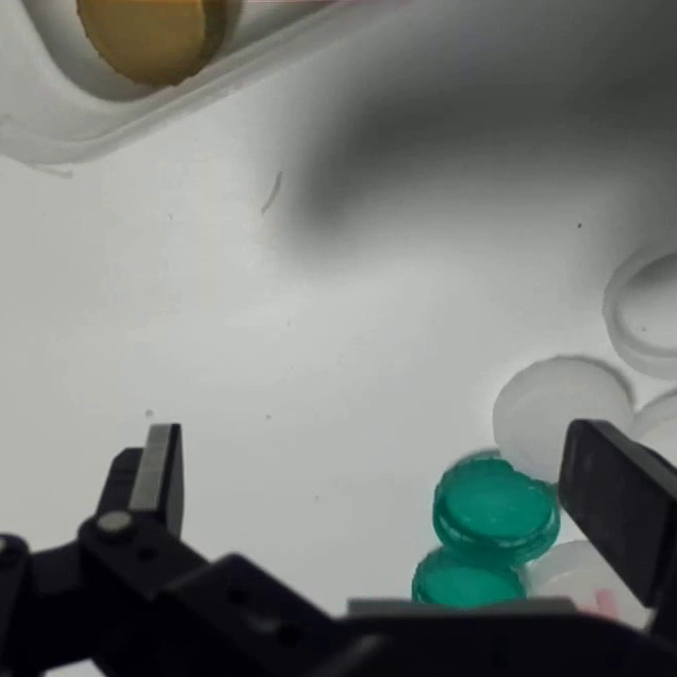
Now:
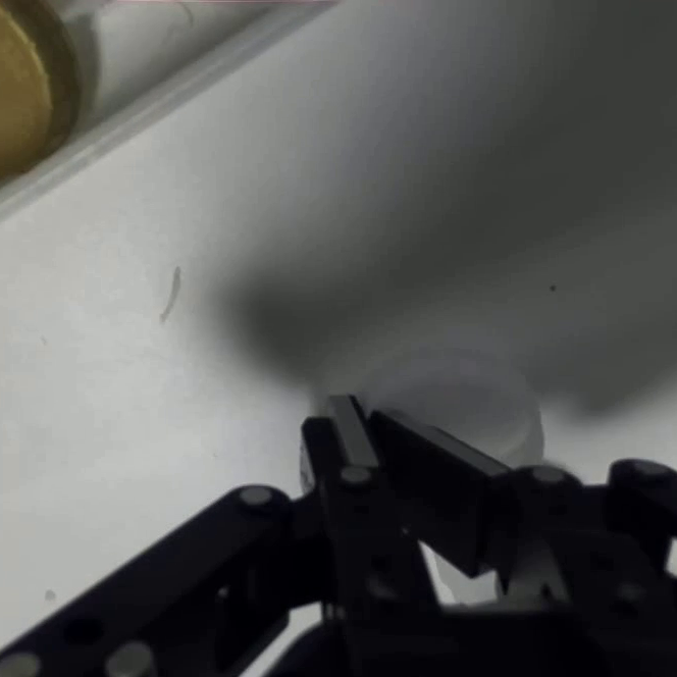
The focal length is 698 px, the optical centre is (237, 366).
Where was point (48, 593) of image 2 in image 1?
[147, 412]
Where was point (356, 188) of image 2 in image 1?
[431, 125]
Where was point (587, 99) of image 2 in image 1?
[634, 74]
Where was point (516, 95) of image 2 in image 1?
[575, 64]
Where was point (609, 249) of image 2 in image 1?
[632, 201]
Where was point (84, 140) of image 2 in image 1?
[223, 64]
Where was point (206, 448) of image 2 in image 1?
[283, 316]
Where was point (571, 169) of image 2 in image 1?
[611, 131]
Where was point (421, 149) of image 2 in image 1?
[489, 100]
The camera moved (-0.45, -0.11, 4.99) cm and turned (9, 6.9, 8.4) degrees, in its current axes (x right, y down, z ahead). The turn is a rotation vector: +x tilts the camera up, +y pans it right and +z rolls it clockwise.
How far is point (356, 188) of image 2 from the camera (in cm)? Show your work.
Match in image 1: (431, 125)
Lens distortion: small
Corrected for the turn = (431, 125) rotated by (-9, -6.9, -8.4) degrees = (310, 228)
Parallax in x = 310 - 356 = -46 px
Pixels from centre = 310 - 237 = 73 px
Depth = (focal length * move right - pixels from centre * move ahead) / parallax = (698 * (-0.45) - 73 * 4.99) / (-46) = (-314.1 - 364.27) / (-46) = -678.37 / (-46) = 14.7 cm
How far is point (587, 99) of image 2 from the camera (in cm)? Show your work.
Match in image 1: (634, 74)
Lens distortion: small
Corrected for the turn = (634, 74) rotated by (-9, -6.9, -8.4) degrees = (478, 165)
Parallax in x = 478 - 587 = -109 px
Pixels from centre = 478 - 237 = 241 px
Depth = (focal length * move right - pixels from centre * move ahead) / parallax = (698 * (-0.45) - 241 * 4.99) / (-109) = (-314.1 - 1202.59) / (-109) = -1516.69 / (-109) = 13.9 cm
